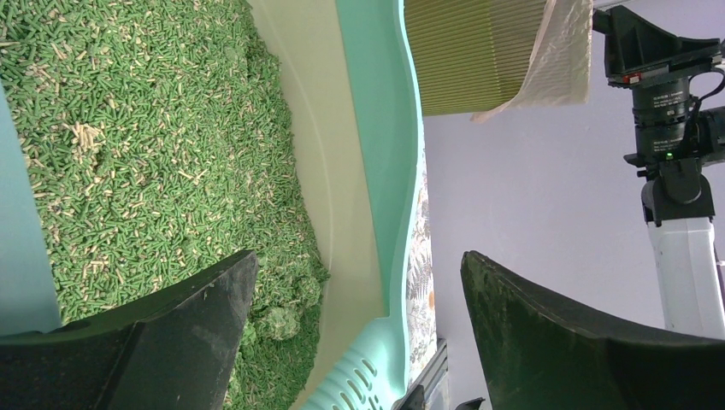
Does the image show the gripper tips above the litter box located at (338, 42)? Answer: No.
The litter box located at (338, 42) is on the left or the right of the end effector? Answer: The litter box located at (338, 42)? left.
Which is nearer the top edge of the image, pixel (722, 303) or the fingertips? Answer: The fingertips are closer to the top edge than pixel (722, 303).
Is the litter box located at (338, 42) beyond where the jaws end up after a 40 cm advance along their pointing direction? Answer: no
